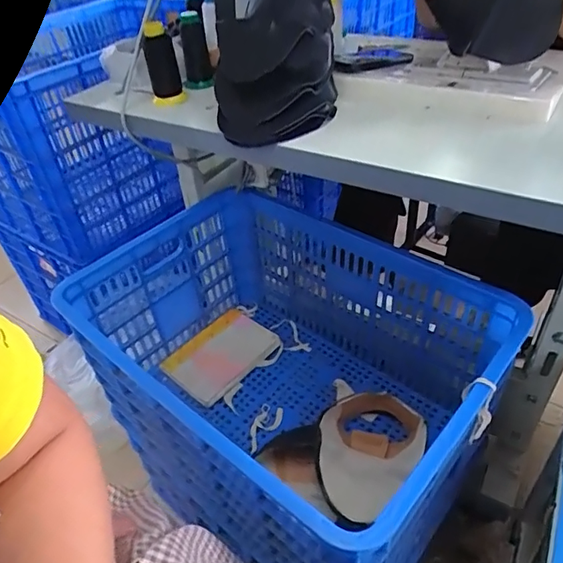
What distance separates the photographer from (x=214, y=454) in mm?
598

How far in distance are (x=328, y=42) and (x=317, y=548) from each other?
666mm

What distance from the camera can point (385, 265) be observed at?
2.536 ft

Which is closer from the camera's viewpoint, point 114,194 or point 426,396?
point 426,396

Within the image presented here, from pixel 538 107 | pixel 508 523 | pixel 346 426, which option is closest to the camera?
pixel 538 107

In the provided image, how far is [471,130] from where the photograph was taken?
75.0 cm

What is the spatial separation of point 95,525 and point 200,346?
711mm

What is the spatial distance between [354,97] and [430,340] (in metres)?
0.44

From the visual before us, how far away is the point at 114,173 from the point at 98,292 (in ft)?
1.54

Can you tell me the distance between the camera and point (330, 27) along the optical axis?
27.79 inches

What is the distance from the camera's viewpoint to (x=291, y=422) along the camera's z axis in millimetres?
883

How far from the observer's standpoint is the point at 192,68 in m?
0.89

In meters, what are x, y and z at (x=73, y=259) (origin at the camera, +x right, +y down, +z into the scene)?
(-0.478, -0.052, 1.118)

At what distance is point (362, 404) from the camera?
2.775ft

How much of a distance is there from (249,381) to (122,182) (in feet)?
1.96

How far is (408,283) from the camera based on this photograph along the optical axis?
76.2cm

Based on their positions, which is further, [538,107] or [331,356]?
[331,356]

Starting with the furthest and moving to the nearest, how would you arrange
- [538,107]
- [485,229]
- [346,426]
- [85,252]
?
1. [485,229]
2. [85,252]
3. [346,426]
4. [538,107]

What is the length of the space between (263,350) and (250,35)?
1.932 ft

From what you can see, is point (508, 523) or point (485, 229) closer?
point (508, 523)

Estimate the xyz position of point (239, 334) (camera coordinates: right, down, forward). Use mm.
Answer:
(-89, 112, 1021)

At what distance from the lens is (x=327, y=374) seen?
0.94 meters

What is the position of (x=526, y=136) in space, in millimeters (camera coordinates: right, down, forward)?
(346, -204, 685)
